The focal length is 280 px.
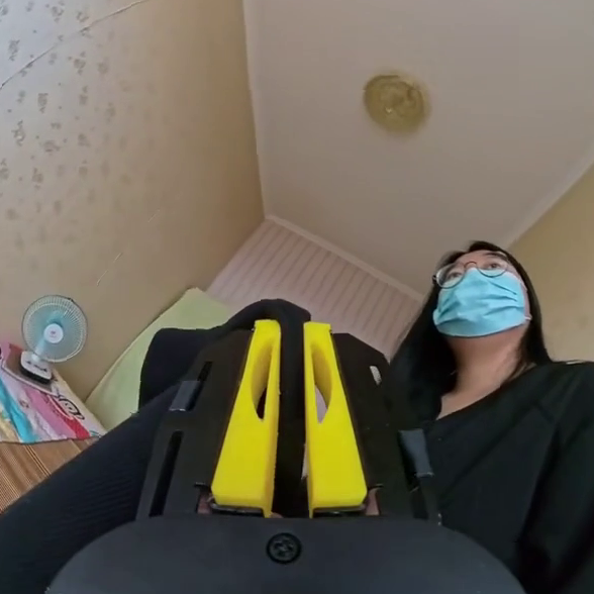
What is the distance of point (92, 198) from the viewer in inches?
55.18

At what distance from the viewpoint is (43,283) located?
1315mm

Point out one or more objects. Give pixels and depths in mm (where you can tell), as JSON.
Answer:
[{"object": "black long sleeve", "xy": [62, 508]}, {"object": "small fan", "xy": [53, 332], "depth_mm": 1247}]

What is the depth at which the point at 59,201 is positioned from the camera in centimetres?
121.7

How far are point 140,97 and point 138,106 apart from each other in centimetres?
5.8

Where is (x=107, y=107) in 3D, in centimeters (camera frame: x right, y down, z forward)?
(-104.3, -108.6, 119.3)

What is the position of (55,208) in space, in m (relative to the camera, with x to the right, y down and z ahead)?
(-1.336, -0.529, 1.212)

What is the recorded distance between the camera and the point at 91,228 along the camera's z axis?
1489 mm

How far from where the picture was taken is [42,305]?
46.19 inches

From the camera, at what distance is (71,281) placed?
1496 millimetres

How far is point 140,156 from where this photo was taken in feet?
5.097

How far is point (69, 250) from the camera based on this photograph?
4.595 feet
